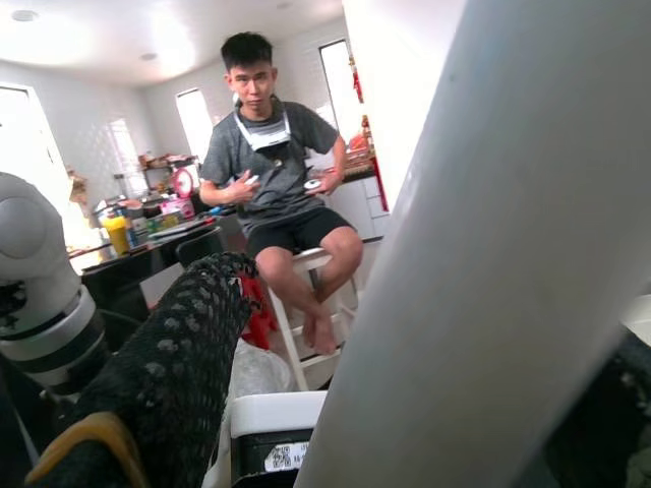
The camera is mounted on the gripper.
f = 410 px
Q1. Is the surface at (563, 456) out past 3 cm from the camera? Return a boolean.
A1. True

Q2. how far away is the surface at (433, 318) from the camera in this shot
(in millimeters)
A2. Roughly 53 mm.

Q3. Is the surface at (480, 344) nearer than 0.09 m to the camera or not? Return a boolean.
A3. True

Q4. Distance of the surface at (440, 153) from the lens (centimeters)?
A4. Roughly 5.4 cm.

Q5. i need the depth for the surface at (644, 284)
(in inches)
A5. Roughly 2.0 in.

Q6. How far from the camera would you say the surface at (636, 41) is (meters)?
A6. Roughly 0.044 m.

